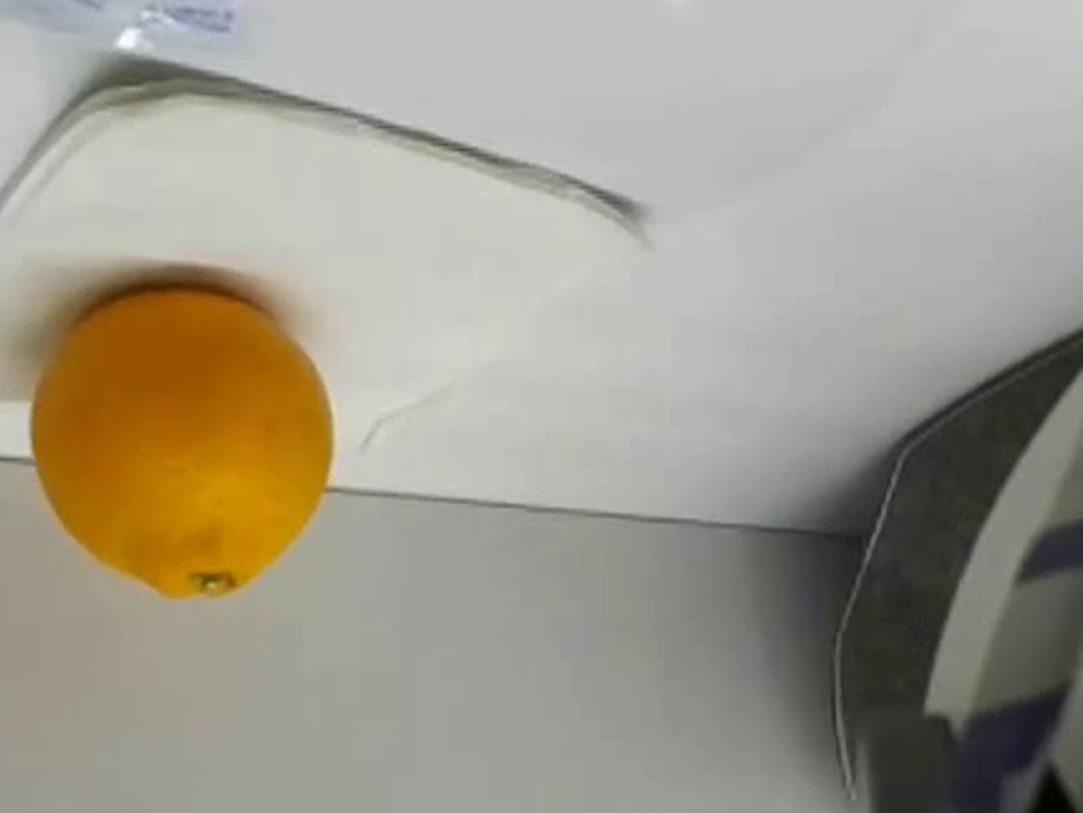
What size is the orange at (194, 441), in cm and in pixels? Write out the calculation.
Real size ≈ 6.2 cm
Edge pixels: (48, 365), (315, 505)
Size in the image = √((315 - 48)² + (505 - 365)²) = 301 px
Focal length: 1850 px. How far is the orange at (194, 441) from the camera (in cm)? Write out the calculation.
Distance = focal length × real size / size in the image = 1850 × 6.2 / 301 = 38.1 cm
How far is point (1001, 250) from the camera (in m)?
0.445
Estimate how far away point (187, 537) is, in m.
0.384
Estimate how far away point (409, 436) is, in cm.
48.9
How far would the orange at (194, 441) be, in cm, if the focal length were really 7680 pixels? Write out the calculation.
Distance = focal length × real size / size in the image = 7680 × 6.2 / 301 = 158.2 cm
